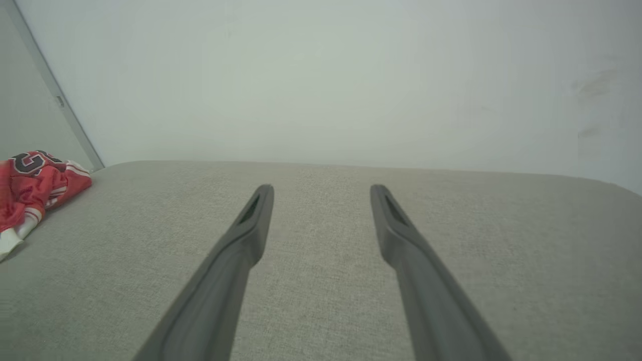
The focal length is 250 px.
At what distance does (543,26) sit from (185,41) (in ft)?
2.51

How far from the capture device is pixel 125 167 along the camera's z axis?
585 mm

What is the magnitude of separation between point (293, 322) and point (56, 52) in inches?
42.78

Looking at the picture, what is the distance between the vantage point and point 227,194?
0.40 m

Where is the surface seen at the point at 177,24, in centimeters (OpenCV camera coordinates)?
(-34.8, -37.6, 58.3)

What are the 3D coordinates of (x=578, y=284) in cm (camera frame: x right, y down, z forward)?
(24.5, 10.1, 21.7)

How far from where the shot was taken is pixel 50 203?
16.23 inches

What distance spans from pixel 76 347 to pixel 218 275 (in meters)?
0.28

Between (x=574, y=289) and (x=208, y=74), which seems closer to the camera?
(x=574, y=289)

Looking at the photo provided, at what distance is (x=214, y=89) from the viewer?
64.4 cm

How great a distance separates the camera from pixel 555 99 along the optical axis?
464 mm

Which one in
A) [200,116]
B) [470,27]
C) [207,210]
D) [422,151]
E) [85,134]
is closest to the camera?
[207,210]

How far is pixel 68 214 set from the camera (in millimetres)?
401

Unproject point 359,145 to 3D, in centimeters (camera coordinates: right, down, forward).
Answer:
(10.1, -8.3, 62.0)

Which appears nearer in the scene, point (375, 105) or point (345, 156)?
point (375, 105)

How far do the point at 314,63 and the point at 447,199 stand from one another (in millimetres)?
404

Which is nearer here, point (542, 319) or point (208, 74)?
point (542, 319)

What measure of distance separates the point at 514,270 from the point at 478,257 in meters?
0.03

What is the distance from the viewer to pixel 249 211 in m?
0.09

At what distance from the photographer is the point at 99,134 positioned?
0.85 meters

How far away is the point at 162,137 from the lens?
774 mm

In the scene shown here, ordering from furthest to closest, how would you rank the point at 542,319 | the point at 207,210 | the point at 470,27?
the point at 470,27
the point at 207,210
the point at 542,319

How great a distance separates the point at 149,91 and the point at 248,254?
2.717ft
